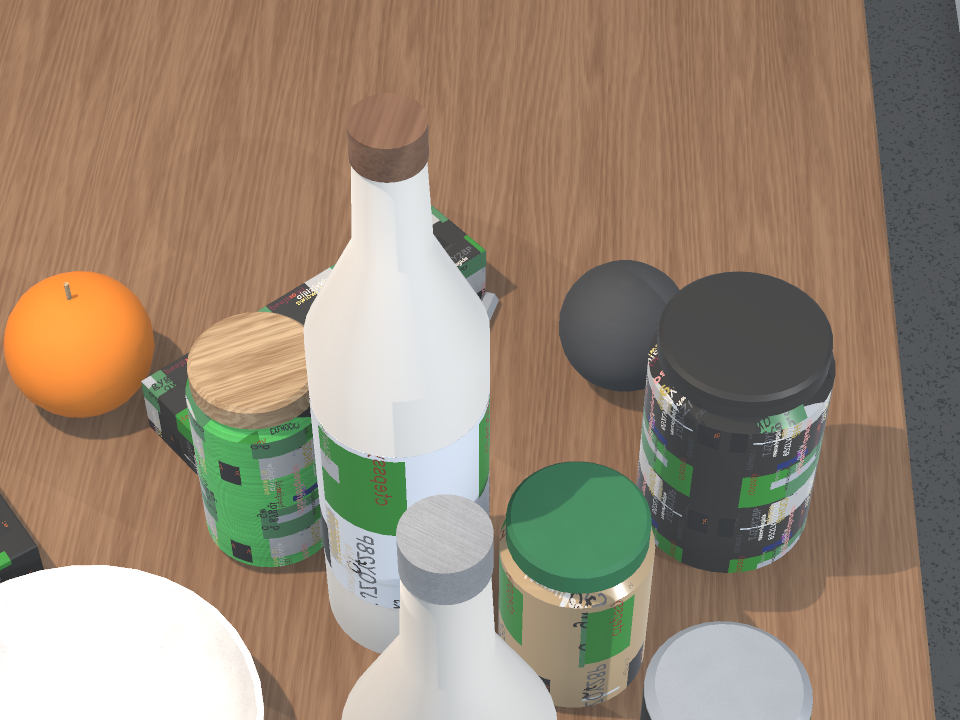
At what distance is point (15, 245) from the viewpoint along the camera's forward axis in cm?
113.5

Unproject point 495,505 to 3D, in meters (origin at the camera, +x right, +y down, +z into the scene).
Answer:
(0.008, 0.071, 1.019)

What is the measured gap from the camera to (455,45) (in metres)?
1.243

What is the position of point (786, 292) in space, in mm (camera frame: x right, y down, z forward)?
(138, -30, 934)

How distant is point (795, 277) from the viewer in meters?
1.119

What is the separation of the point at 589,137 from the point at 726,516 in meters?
0.315

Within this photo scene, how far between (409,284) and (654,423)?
0.609 ft

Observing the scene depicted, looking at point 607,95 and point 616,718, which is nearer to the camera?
point 616,718

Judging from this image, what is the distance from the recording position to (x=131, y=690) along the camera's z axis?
945 millimetres

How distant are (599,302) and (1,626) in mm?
324

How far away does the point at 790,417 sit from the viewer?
0.909 m

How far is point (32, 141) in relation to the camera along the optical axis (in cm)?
118.9

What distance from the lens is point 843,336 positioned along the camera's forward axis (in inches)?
42.97

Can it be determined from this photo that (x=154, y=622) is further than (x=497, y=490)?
No

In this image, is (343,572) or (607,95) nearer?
(343,572)

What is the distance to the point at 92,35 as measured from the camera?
4.098ft

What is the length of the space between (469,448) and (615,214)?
31.7cm
